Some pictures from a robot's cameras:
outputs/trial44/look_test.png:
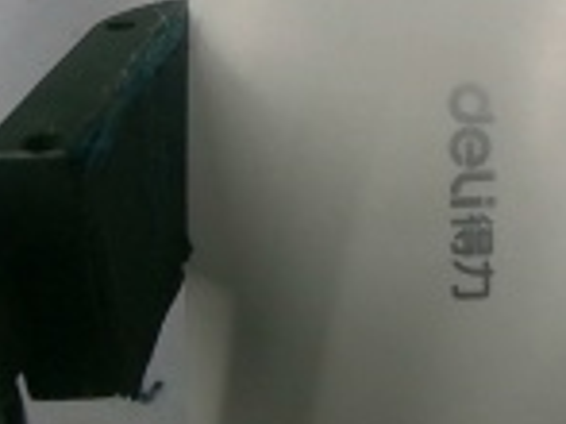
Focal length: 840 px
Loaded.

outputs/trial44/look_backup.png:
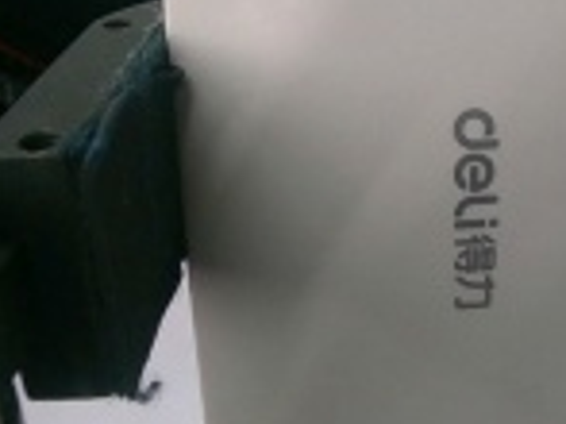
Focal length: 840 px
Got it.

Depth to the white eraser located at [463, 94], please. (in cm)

9.5

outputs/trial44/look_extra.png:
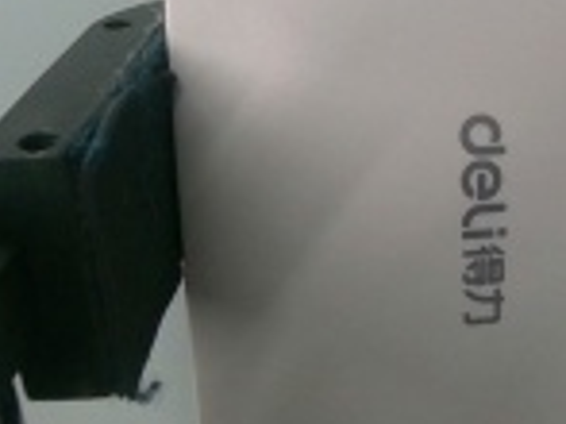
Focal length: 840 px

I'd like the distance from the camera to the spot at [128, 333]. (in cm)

9.0

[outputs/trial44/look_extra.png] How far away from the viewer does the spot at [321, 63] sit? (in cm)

9.7

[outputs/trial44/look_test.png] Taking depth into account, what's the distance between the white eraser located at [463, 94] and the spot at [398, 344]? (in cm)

3.1

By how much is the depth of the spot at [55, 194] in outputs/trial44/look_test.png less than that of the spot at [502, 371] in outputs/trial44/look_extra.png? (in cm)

2.6

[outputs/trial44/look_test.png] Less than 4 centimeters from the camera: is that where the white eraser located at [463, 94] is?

No

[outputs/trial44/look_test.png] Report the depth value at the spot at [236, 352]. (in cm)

10.6

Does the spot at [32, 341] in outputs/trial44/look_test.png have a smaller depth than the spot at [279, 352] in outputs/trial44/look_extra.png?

Yes

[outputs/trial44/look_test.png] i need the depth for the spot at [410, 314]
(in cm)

10.1

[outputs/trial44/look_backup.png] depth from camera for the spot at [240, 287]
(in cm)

10.5

